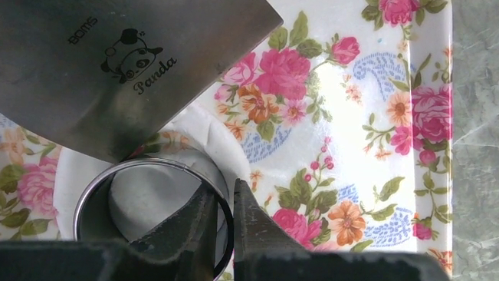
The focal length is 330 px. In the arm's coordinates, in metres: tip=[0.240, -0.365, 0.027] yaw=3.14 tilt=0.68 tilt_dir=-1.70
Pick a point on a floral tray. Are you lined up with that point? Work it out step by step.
Floral tray: pixel (331, 102)
Spot straight below the gripper: (226, 177)
Offset right in the picture ≈ 0.050 m
Offset up in the picture ≈ 0.036 m
Picture right, in the arm's axes = (cos(yaw), sin(yaw)) = (cos(3.14), sin(3.14)) = (-1.000, 0.002)
Picture up, in the arm's axes = (-sin(yaw), cos(yaw)) = (-0.002, -1.000)
Move = offset right * picture right + offset up * picture up = 0.050 * (-1.000, 0.002) + 0.036 * (-0.002, -1.000) = (-0.050, -0.036) m
Target = tip + move = (0.240, -0.365) + (-0.050, -0.036) = (0.190, -0.401) m
Length of the move = sqrt((-0.050)^2 + (-0.036)^2) = 0.062 m
Lined up (within 0.02 m)? 0.062 >= 0.02, so no
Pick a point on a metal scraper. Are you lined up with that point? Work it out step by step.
Metal scraper: pixel (99, 40)
Spot straight below the gripper: (226, 177)
Offset right in the picture ≈ -0.039 m
Offset up in the picture ≈ 0.059 m
Picture right, in the arm's axes = (cos(yaw), sin(yaw)) = (cos(3.14), sin(3.14)) = (-1.000, 0.002)
Picture up, in the arm's axes = (-sin(yaw), cos(yaw)) = (-0.002, -1.000)
Move = offset right * picture right + offset up * picture up = -0.039 * (-1.000, 0.002) + 0.059 * (-0.002, -1.000) = (0.039, -0.059) m
Target = tip + move = (0.240, -0.365) + (0.039, -0.059) = (0.279, -0.424) m
Length of the move = sqrt(0.039^2 + (-0.059)^2) = 0.071 m
Lined up (within 0.02 m)? 0.071 >= 0.02, so no
